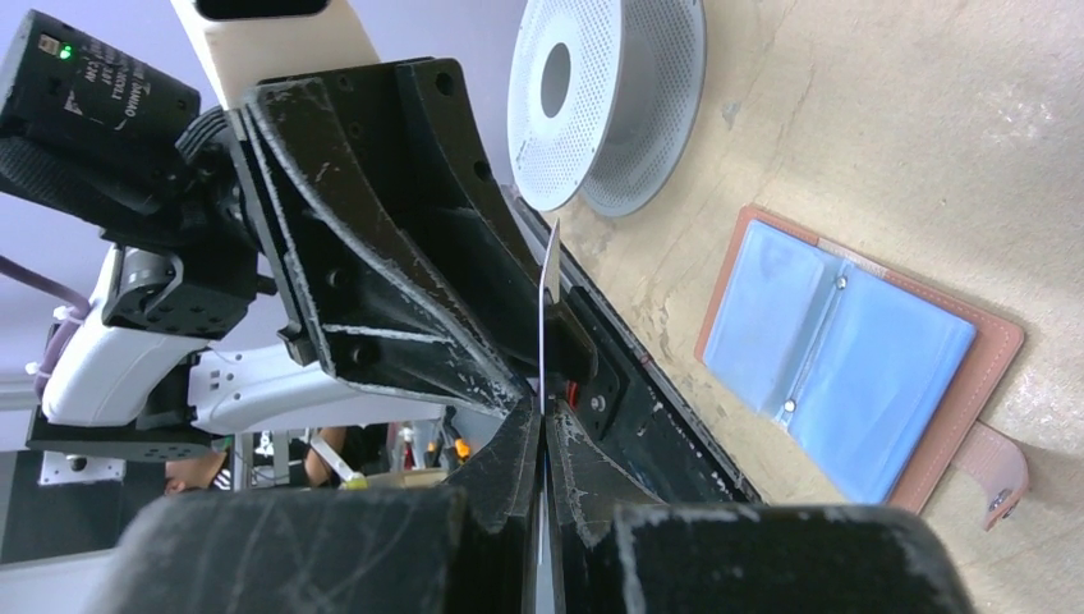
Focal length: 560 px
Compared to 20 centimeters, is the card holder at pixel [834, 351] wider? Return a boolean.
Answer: False
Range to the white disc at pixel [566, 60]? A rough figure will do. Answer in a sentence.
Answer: Its depth is about 42 centimeters.
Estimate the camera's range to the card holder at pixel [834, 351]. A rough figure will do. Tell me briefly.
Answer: Approximately 27 centimeters.
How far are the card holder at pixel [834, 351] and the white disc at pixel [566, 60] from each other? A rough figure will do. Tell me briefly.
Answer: Approximately 28 centimeters.
